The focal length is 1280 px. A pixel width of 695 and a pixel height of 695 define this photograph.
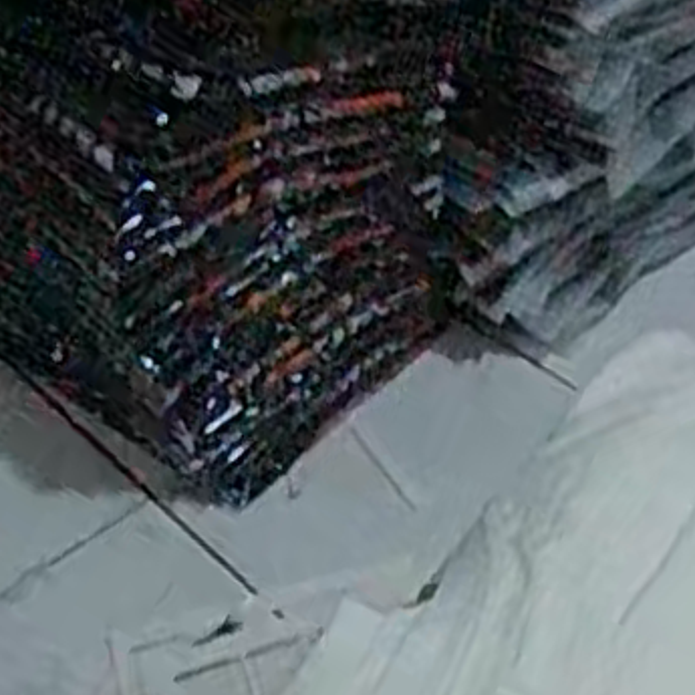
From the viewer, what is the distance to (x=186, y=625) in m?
0.851

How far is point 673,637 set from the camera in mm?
440

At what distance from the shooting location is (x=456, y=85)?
85.4cm

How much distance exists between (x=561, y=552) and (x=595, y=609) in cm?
2.4

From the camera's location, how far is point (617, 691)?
430 mm

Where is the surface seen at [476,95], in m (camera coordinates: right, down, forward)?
(0.088, -0.171, 0.867)

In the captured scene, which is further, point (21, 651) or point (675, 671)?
point (21, 651)

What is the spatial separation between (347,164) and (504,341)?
233 mm

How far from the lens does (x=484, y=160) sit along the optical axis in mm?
902

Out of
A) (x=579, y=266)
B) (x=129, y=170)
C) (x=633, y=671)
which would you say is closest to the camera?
(x=633, y=671)

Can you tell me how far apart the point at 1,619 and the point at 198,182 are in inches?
12.90

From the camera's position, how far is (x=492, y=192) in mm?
921

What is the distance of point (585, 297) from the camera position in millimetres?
1021

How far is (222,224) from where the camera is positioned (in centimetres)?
81.7

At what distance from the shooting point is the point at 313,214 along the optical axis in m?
0.863

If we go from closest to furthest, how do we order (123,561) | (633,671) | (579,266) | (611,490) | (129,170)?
1. (633,671)
2. (611,490)
3. (129,170)
4. (123,561)
5. (579,266)

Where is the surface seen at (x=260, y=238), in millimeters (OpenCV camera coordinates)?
(-57, -72, 849)

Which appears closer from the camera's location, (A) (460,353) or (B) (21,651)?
(B) (21,651)

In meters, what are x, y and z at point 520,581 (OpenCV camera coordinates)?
(0.062, 0.083, 0.454)

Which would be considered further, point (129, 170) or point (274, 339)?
point (274, 339)

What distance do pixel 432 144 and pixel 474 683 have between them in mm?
516

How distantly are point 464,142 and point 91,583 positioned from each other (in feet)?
1.310

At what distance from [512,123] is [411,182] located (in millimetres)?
82
